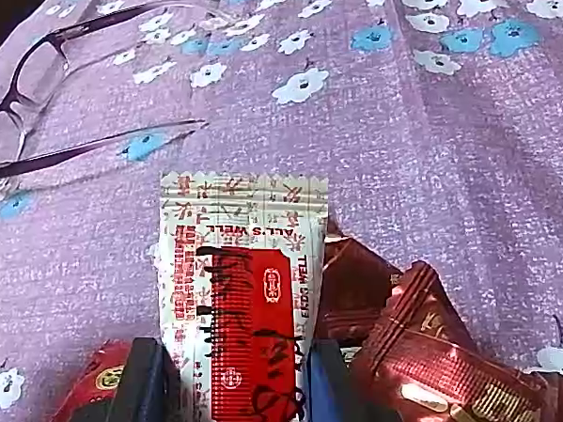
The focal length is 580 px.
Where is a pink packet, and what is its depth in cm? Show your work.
Position in the image: (240, 240)
Endpoints: (162, 332), (311, 336)
Span in pixels = √((311 − 162)² + (336 − 332)²) = 149 px
Actual span ≈ 3.1 cm
Depth = focal length × actual span ÷ span in pixels = 580 × 3.1 ÷ 149 = 12.1 cm
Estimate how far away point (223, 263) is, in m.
0.123
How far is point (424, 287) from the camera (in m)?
0.134
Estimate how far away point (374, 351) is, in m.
0.129
